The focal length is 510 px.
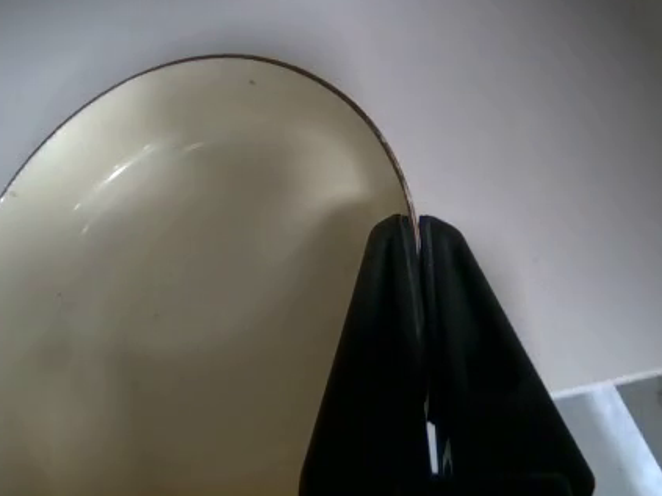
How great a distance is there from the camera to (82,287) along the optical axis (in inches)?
6.57

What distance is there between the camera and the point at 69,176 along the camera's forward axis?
0.553ft

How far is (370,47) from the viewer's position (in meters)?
0.163

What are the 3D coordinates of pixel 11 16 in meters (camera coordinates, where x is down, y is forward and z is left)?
(-0.089, 0.207, 0.122)

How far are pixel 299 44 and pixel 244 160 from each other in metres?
0.045

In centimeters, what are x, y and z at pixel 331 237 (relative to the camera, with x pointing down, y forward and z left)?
(-0.3, 14.6, 0.0)

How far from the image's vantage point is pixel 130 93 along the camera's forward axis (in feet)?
0.531

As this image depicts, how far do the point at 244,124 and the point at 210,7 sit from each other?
0.187 feet

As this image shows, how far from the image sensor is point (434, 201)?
0.145 meters

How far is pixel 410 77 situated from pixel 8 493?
0.529 feet

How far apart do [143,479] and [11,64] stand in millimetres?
157

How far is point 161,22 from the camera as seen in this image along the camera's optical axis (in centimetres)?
18.9

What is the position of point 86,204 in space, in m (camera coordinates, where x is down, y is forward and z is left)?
(-0.014, 0.171, 0.078)

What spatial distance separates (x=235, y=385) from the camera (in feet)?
0.489

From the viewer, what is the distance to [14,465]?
14.7 cm

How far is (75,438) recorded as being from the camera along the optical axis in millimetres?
152

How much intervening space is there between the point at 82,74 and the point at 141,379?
113mm

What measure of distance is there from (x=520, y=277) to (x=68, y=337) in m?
0.135
